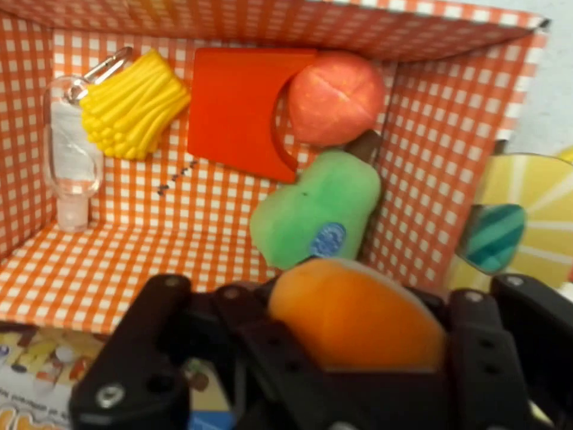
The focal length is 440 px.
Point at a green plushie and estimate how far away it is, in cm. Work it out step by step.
Location: (323, 209)
Edges: (266, 263), (377, 174)
Apparent size = sqrt((377 - 266)^2 + (263 - 174)^2) = 142 px
True size: about 8.3 cm
Depth = focal length * true size / apparent size = 440 * 8.3 / 142 = 25.7 cm
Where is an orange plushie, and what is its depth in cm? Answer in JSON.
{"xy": [359, 316], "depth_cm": 11.3}
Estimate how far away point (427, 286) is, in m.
0.223
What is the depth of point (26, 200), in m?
0.281
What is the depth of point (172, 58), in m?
0.268
